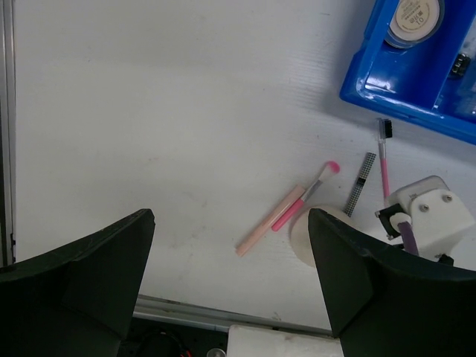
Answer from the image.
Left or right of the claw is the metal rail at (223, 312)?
Left.
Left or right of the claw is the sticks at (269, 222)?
Right.
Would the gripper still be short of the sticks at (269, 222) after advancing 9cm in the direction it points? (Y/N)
Y.
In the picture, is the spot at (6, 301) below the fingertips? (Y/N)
Y.
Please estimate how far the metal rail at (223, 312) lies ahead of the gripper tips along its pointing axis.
4.2cm.
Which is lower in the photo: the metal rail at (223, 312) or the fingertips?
The metal rail at (223, 312).
